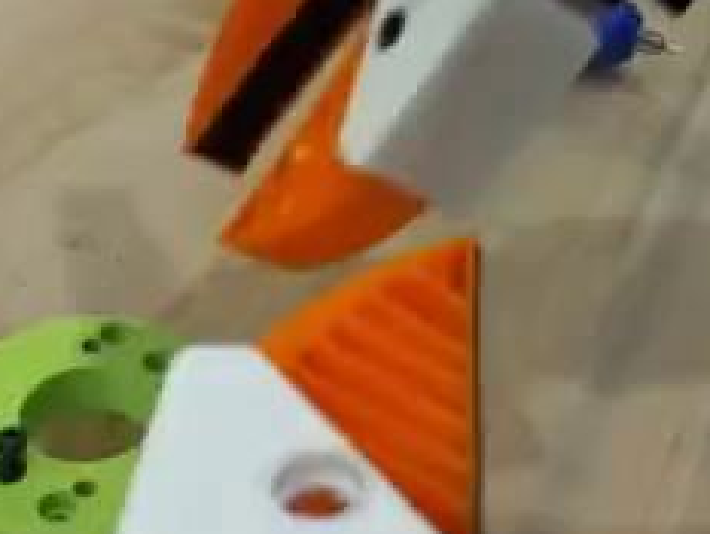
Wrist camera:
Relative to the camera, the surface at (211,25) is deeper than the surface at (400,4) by 0.332m.
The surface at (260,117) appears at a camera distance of 0.309m.
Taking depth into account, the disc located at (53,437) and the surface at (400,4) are 0.185m apart.
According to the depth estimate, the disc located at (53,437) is 0.351m from the camera.
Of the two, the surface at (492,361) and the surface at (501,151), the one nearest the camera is the surface at (501,151).
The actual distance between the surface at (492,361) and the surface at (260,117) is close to 0.142m.
